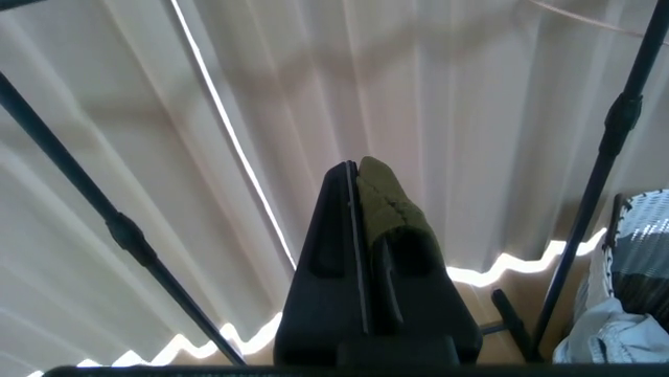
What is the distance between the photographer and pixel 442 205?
0.918m

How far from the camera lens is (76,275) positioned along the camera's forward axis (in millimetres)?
884

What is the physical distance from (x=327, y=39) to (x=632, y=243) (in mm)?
901

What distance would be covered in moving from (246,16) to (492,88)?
0.504m

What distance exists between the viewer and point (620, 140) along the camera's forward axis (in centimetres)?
47.2

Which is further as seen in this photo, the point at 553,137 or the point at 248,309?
the point at 248,309

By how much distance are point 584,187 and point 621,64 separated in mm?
357

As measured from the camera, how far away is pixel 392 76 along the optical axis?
654 millimetres

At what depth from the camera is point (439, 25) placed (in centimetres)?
61.8

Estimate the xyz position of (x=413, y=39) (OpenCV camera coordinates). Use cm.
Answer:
(15.0, -24.9, 59.4)

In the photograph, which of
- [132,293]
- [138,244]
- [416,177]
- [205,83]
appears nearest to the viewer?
[138,244]

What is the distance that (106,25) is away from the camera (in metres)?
0.553

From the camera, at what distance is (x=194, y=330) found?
111.2 centimetres

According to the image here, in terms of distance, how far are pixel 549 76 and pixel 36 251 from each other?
1.220 meters

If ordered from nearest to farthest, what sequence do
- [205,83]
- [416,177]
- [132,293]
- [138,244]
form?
[138,244] → [205,83] → [416,177] → [132,293]

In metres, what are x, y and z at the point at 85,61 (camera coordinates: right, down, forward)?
(-0.393, -0.194, 0.551)

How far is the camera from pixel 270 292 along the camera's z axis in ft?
3.550

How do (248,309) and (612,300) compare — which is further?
(248,309)

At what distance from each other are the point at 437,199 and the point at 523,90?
1.057 feet

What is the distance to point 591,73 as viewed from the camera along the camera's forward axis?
0.702 meters

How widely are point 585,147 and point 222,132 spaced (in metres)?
0.865

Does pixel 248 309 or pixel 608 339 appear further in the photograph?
pixel 248 309

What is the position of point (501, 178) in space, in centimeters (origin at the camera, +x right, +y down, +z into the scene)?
(43.3, -0.8, 83.9)
